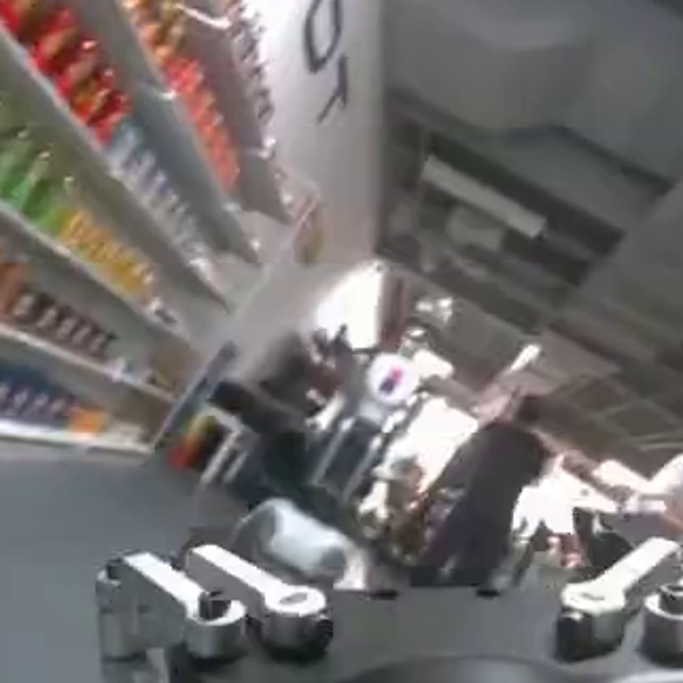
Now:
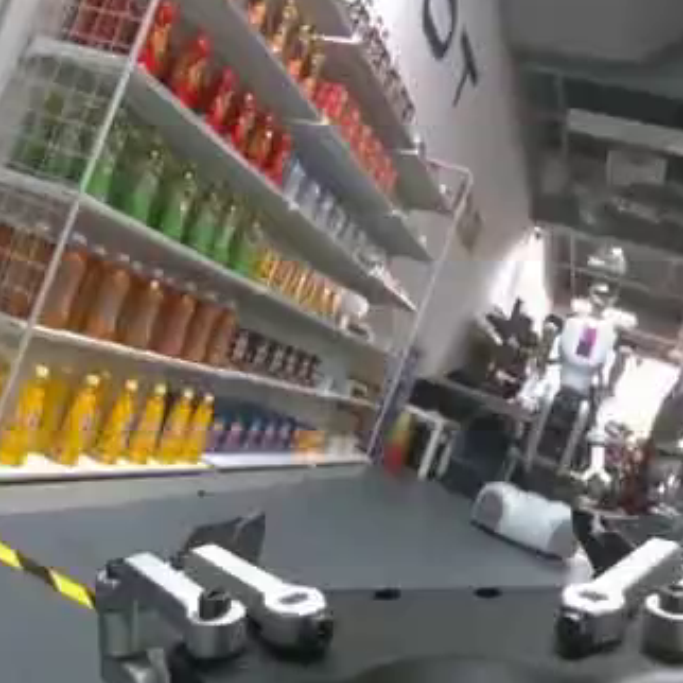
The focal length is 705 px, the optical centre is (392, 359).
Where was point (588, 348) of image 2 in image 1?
[392, 387]
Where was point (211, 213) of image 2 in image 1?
[14, 153]
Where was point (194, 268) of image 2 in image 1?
out of view
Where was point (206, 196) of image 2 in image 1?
[13, 134]
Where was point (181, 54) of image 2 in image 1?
out of view
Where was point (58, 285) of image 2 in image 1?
out of view
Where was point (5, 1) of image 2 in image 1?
out of view
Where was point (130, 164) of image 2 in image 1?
out of view
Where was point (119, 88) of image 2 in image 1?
out of view
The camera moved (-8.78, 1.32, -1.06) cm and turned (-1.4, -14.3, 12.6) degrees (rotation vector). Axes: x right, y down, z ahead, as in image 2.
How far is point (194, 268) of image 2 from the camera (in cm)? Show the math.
Same point in image 1: out of view, so can't triangulate
Depth ≈ 209.3 cm
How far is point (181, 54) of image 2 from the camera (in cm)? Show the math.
Same point in image 1: out of view, so can't triangulate
Depth ≈ 170.4 cm
